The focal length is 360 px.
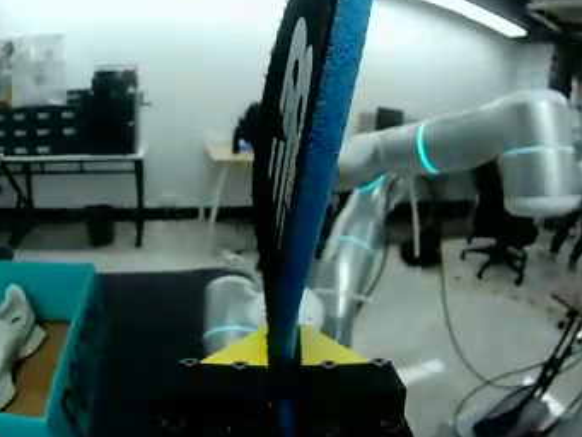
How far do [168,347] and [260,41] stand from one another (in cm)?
287.5

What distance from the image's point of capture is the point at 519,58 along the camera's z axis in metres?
3.94

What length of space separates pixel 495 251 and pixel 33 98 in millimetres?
4107

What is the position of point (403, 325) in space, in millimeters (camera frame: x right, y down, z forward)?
(690, 664, 2082)

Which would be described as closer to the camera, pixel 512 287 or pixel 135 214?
pixel 512 287

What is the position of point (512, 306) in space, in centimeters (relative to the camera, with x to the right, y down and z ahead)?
(165.8, 69.0, 228.8)

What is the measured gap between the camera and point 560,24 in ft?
9.06

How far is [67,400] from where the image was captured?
373 mm

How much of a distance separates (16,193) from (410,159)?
3.33m

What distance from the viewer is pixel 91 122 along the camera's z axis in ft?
7.53

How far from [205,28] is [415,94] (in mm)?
2305

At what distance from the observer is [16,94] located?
2104 mm

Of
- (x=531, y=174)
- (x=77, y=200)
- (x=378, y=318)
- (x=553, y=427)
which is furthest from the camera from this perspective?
(x=77, y=200)

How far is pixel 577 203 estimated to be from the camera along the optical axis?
0.42 metres

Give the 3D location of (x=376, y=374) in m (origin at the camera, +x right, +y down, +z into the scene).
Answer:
(0.022, 0.040, 0.084)

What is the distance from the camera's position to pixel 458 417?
98.8cm

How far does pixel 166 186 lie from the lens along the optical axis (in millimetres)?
3075

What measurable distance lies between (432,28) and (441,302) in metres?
2.99

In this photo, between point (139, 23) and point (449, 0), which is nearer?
point (139, 23)

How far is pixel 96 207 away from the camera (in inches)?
104.39

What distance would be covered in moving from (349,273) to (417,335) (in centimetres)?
160.4

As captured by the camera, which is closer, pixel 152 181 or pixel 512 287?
pixel 512 287

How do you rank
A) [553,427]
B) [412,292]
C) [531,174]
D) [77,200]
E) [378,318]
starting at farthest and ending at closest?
[77,200], [412,292], [378,318], [553,427], [531,174]
